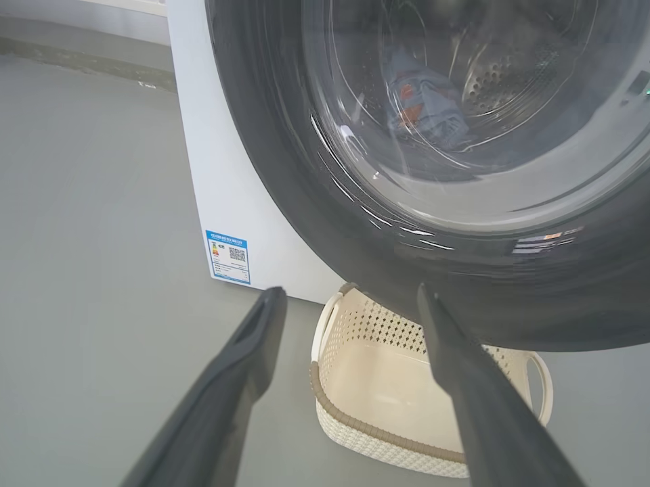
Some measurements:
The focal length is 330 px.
The camera's distance to the blue label sticker at (229, 256) comes out to 21.2 inches.
Measured point to point, pixel (199, 143) and the blue label sticker at (229, 256) are 7.5 inches apart.
Going straight from pixel (97, 455) to pixel (626, 462) covers 27.9 inches.
A straight line from pixel (44, 317) to pixel (155, 130) would be 19.4 inches long.
Pixel (626, 462) is at a depth of 16.8 inches.
As for pixel (544, 135) and pixel (97, 455), the farther away is pixel (97, 455).
In this image, the depth of pixel (199, 143) is roughly 16.3 inches.
The straight-line distance between pixel (108, 152) and pixel (544, 135) is 33.3 inches.
